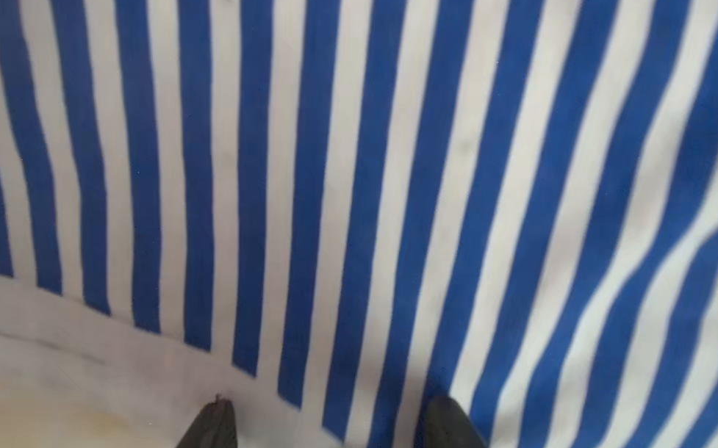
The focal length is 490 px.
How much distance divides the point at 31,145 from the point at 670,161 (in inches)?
4.18

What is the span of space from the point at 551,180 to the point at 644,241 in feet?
0.063

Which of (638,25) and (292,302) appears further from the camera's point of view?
(292,302)

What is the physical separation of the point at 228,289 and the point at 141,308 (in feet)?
0.062

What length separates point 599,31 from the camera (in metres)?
0.071

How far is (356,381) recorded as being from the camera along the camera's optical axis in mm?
101

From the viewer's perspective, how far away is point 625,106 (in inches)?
2.99

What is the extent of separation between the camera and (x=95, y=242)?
91 mm

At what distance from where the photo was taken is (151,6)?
7.1 centimetres

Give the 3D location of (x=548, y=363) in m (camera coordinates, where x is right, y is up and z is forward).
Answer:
(0.035, -0.023, 0.098)

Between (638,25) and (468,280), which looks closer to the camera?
(638,25)

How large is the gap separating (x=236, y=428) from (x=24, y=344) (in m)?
0.047

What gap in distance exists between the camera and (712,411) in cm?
10.1

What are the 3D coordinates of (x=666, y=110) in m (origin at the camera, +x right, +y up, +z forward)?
(0.045, 0.016, 0.076)

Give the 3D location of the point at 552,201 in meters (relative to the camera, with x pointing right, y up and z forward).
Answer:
(0.031, 0.004, 0.084)

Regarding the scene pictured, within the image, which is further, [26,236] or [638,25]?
[26,236]

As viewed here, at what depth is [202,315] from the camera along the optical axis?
0.096 m

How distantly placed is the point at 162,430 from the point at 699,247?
0.108 meters

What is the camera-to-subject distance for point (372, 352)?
0.098 m

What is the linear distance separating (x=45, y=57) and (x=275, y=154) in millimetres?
41

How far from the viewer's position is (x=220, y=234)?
0.290 ft
